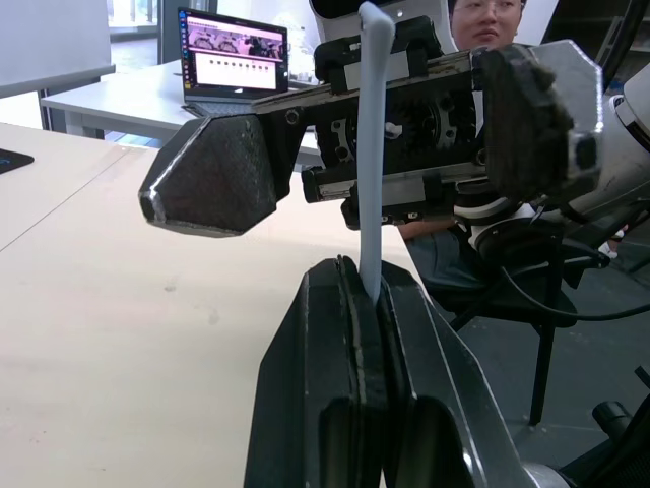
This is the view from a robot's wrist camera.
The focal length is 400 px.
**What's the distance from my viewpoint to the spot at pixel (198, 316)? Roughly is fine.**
316 millimetres

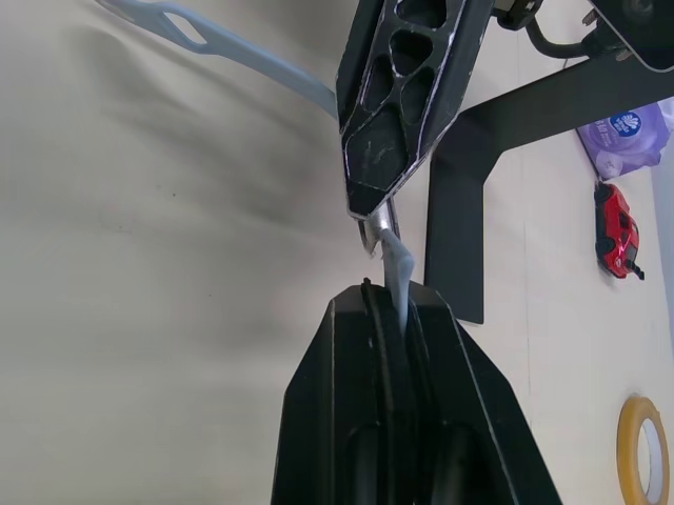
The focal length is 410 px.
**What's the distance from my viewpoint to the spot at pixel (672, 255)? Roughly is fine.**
651 millimetres

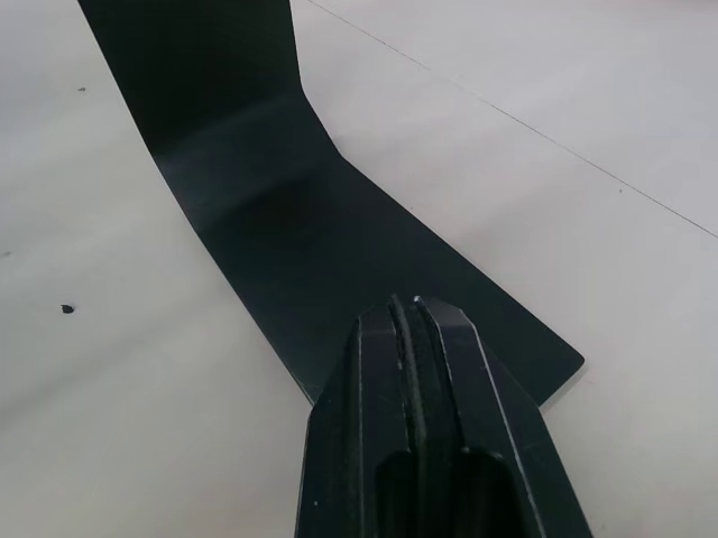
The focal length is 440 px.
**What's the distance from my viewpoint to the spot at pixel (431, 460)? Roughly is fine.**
58 millimetres

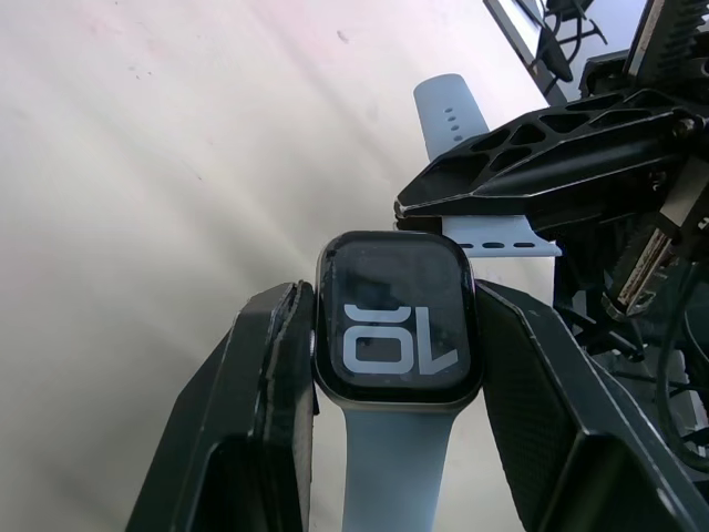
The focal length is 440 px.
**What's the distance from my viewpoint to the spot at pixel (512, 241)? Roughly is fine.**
101 millimetres

